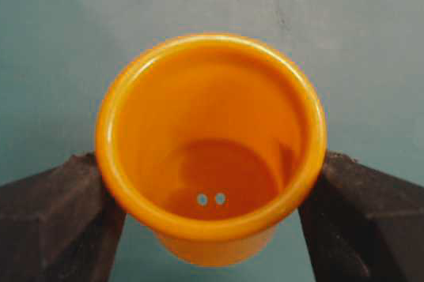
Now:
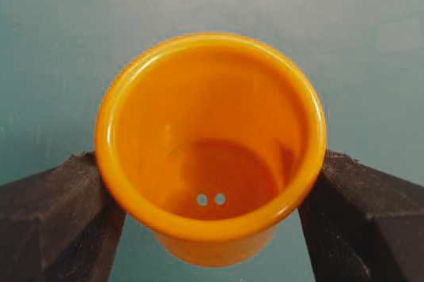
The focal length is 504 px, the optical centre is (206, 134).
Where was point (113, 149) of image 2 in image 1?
moved
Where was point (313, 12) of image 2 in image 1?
[353, 91]
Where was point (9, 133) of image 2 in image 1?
hidden
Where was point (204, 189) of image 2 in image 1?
moved
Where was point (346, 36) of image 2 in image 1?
[388, 123]
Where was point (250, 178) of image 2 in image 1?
moved
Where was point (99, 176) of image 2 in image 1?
on the gripper
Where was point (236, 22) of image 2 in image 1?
hidden
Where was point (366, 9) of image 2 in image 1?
[412, 93]
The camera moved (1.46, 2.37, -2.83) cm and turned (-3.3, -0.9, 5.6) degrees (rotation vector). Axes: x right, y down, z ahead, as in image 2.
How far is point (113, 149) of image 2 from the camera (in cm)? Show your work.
Match in image 1: it moved, so can't triangulate
Estimated depth ≈ 12.0 cm
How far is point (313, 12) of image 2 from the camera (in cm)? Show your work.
Match in image 1: (353, 91)
Lens distortion: small
Corrected for the turn = (353, 91) rotated by (3.3, 0.9, -5.6) degrees = (356, 47)
Shift in x = 356 − 313 = 43 px
Pixels from centre = 356 − 206 = 150 px
Depth = (focal length × move right − pixels from centre × move ahead) ÷ shift = (504 × 1.46 − 150 × (-2.83)) ÷ 43 = (735.84 − (-424.5)) ÷ 43 = 1160.34 ÷ 43 = 27.0 cm
